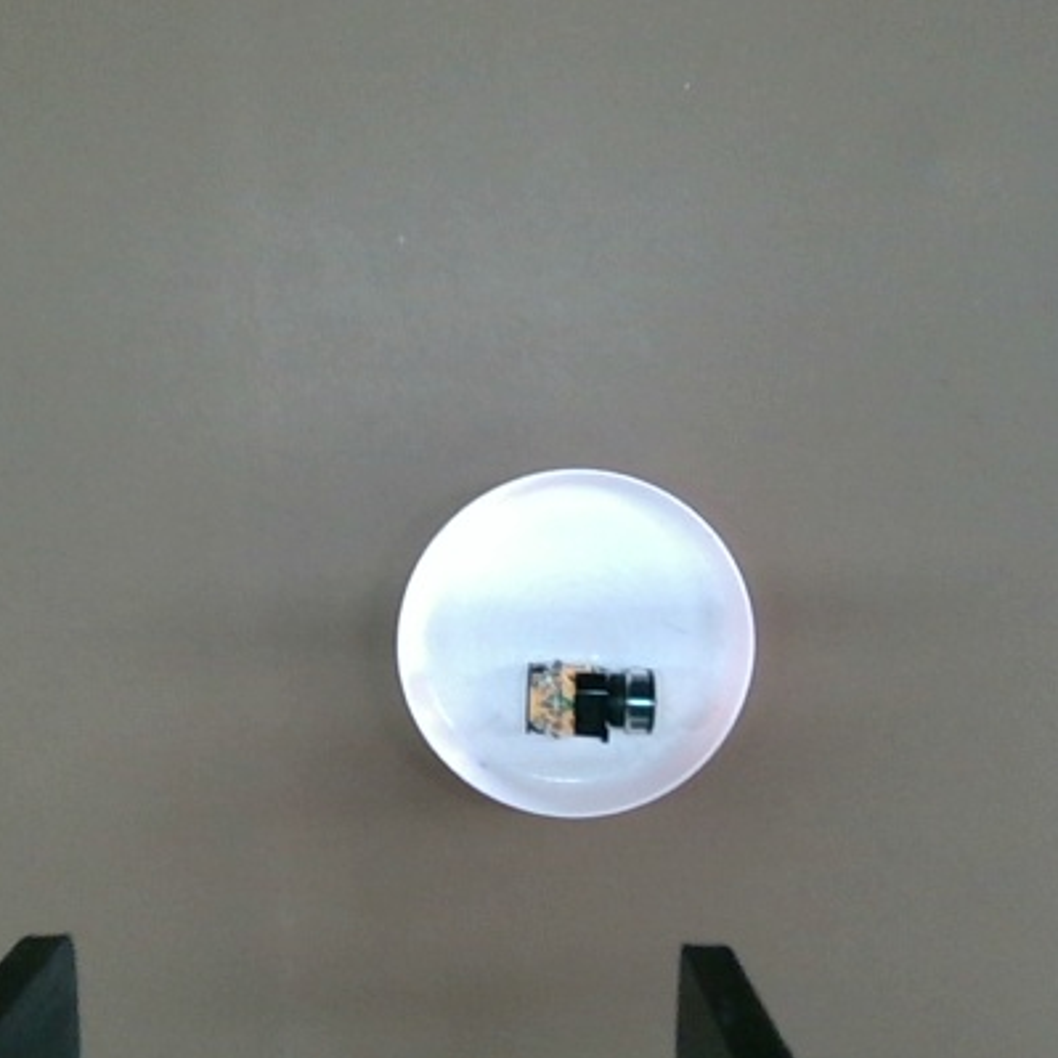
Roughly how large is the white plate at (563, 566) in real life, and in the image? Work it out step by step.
Real size: about 18.4 cm
Edge pixels: (399, 643), (751, 643)
Size in pixels = 751 - 399 = 352 px
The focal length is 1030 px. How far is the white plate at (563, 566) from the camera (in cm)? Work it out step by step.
Distance = focal length * real size / size in pixels = 1030 * 18.4 / 352 = 53.8 cm
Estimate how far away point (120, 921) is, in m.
0.586
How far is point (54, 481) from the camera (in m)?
0.548
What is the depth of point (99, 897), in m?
0.584
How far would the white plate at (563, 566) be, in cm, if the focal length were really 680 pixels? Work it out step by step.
Distance = focal length * real size / size in pixels = 680 * 18.4 / 352 = 35.5 cm
